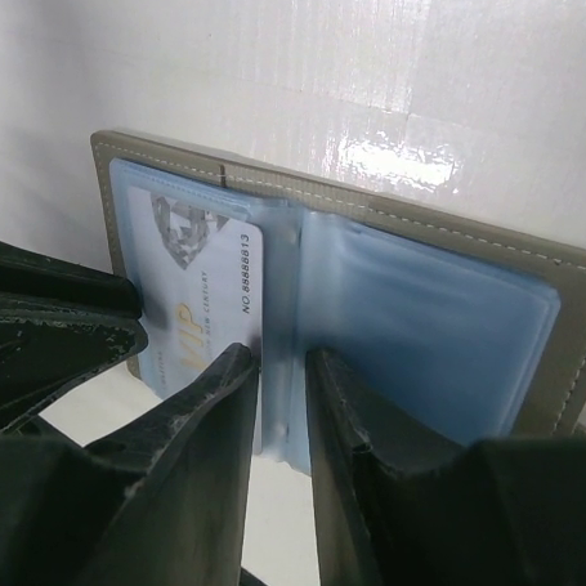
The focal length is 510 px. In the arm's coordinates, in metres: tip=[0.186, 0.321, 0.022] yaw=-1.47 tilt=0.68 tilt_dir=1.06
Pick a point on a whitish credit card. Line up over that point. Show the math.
Whitish credit card: at (197, 255)
Spot straight below the gripper: (285, 350)
Offset right in the image ≈ -0.033 m
Offset up in the image ≈ 0.023 m
Image right, in the arm's axes = (cos(yaw), sin(yaw)) = (cos(-1.47), sin(-1.47)) = (0.101, -0.995)
Image up, in the arm's axes = (-sin(yaw), cos(yaw)) = (0.995, 0.101)
Move = offset right × image right + offset up × image up = -0.033 × (0.101, -0.995) + 0.023 × (0.995, 0.101) = (0.020, 0.035) m
Goal = tip + move = (0.186, 0.321) + (0.020, 0.035) = (0.206, 0.356) m
Distance to move = √(0.020² + 0.035²) = 0.040 m
Lined up before moving (within 0.02 m)? 0.040 ≥ 0.02, so no
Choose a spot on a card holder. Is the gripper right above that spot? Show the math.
Card holder: at (461, 332)
Spot straight below the gripper: (285, 350)
Offset right in the image ≈ 0.049 m
Offset up in the image ≈ 0.025 m
Image right, in the arm's axes = (cos(yaw), sin(yaw)) = (cos(-1.47), sin(-1.47)) = (0.101, -0.995)
Image up, in the arm's axes = (-sin(yaw), cos(yaw)) = (0.995, 0.101)
Move = offset right × image right + offset up × image up = 0.049 × (0.101, -0.995) + 0.025 × (0.995, 0.101) = (0.030, -0.046) m
Goal = tip + move = (0.186, 0.321) + (0.030, -0.046) = (0.216, 0.275) m
Distance to move = √(0.030² + (-0.046)²) = 0.055 m
Lined up (within 0.02 m)? 0.055 ≥ 0.02, so no
